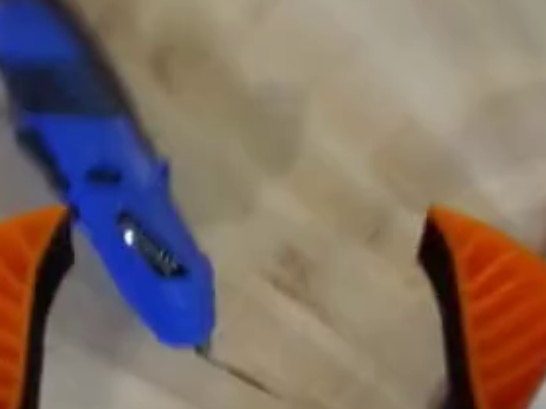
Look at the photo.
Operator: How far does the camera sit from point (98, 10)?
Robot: 34.2 centimeters.
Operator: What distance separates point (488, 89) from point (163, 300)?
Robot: 25.4 centimeters.
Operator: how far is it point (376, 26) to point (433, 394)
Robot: 29.1 centimeters.
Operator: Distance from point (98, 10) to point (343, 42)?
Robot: 14.2 centimeters.
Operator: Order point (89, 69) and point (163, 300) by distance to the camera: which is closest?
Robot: Point (89, 69).
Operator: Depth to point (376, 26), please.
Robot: 41.6 centimeters.
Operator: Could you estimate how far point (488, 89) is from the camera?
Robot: 47.3 centimeters.
